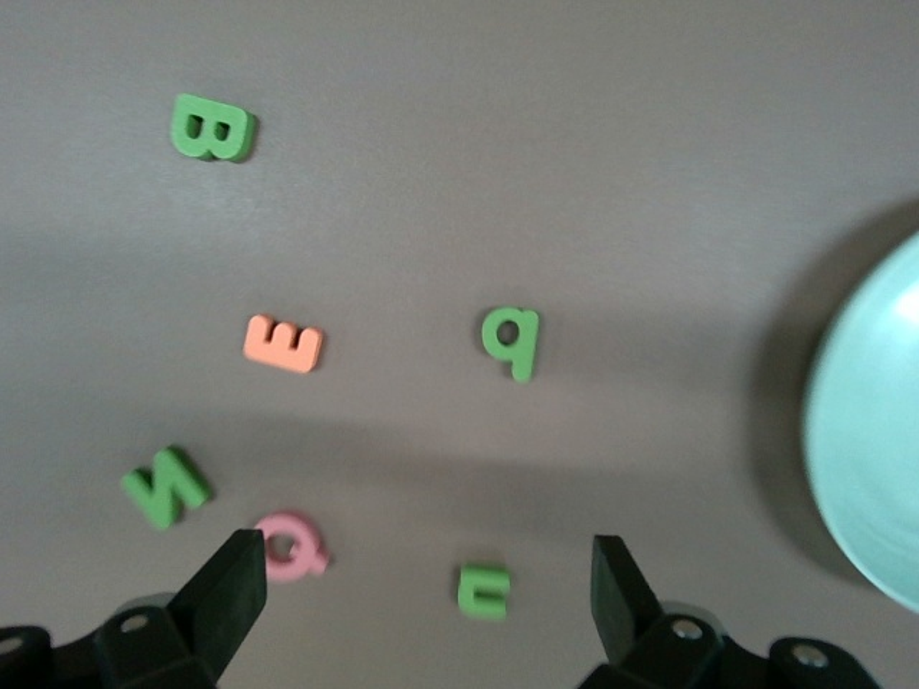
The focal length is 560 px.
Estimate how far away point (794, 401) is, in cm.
26.3
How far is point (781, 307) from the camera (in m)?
0.26
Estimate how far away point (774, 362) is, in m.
0.26
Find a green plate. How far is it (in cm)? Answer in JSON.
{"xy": [863, 394], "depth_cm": 25.6}
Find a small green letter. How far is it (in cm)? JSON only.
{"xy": [519, 352], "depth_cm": 25.2}
